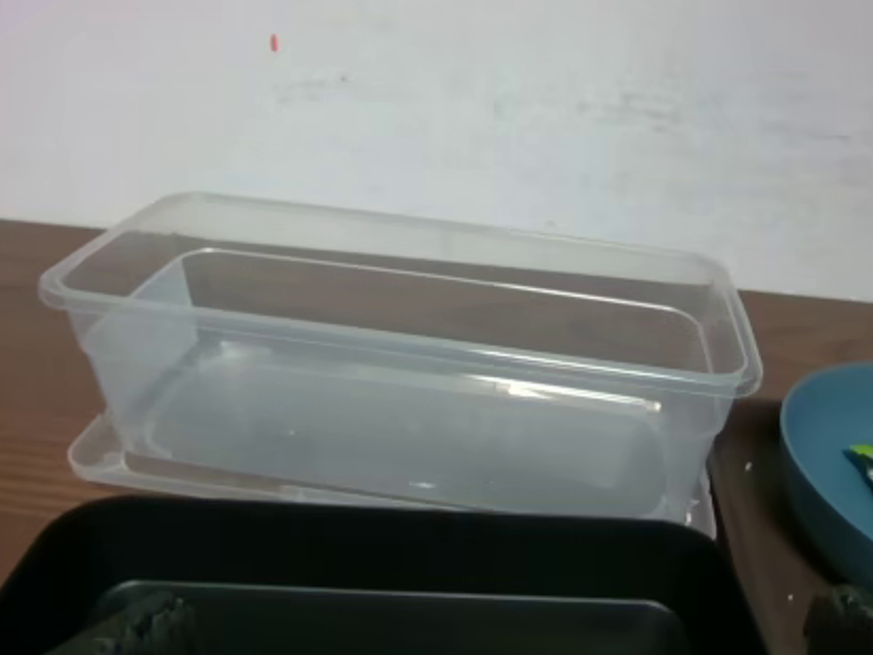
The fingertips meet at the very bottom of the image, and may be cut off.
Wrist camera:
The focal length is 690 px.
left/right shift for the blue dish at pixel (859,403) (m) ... right by 0.212
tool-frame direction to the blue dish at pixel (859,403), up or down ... down
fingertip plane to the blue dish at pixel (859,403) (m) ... 0.287
